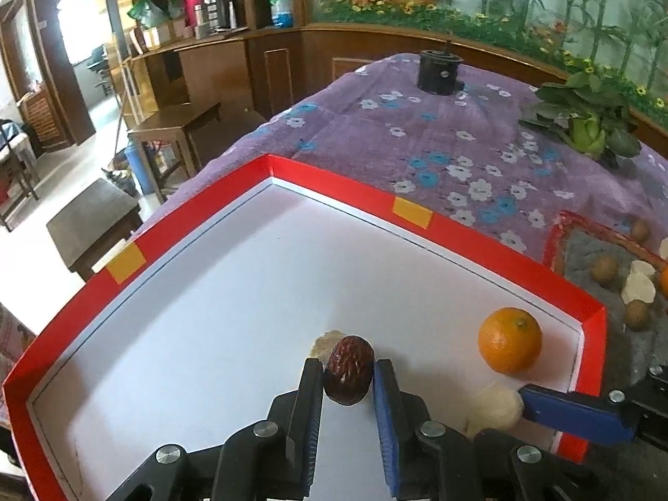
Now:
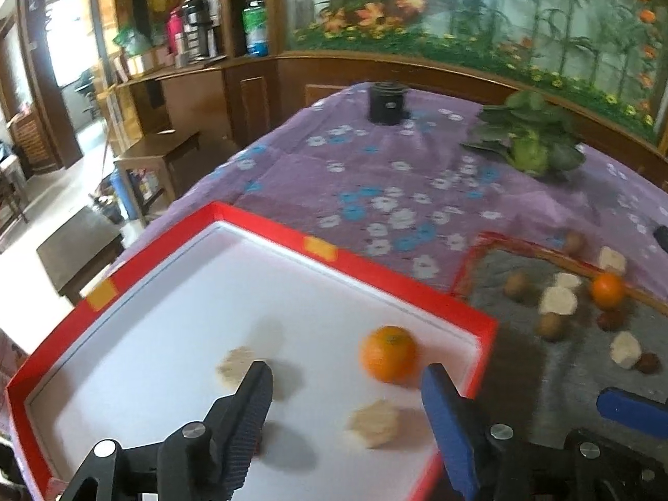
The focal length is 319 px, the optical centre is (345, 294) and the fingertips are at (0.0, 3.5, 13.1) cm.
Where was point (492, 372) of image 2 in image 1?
[605, 362]
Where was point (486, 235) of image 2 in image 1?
[566, 215]
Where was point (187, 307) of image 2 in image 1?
[234, 280]
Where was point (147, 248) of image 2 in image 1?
[181, 209]
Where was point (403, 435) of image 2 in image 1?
[523, 433]
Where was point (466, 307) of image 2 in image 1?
[576, 290]
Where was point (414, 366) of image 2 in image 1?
[538, 354]
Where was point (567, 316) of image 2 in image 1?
[649, 305]
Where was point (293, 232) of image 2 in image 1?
[375, 191]
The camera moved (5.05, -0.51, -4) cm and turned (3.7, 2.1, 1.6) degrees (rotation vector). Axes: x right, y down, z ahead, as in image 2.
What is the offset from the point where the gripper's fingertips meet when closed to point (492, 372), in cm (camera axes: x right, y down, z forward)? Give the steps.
Match in image 1: (605, 362)
Lens distortion: too large to triangulate
Depth by eye ≈ 19.4 cm
Right of the camera ≈ 9.8 cm
Down from the camera ≈ 5.3 cm
Offset = (right, down, depth) − fingertips = (9.8, 5.3, 19.4) − (0.0, 3.5, 13.1) = (9.8, 1.8, 6.3) cm
Between the fingers? no
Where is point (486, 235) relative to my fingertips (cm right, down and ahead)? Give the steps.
Match in image 1: (566, 215)
Lens distortion: too large to triangulate
Depth by eye ≈ 27.6 cm
Right of the camera ≈ 13.2 cm
Down from the camera ≈ -5.5 cm
Offset = (right, down, depth) − fingertips = (13.2, -5.5, 27.6) − (0.0, 3.5, 13.1) = (13.2, -9.0, 14.5) cm
Between the fingers? no
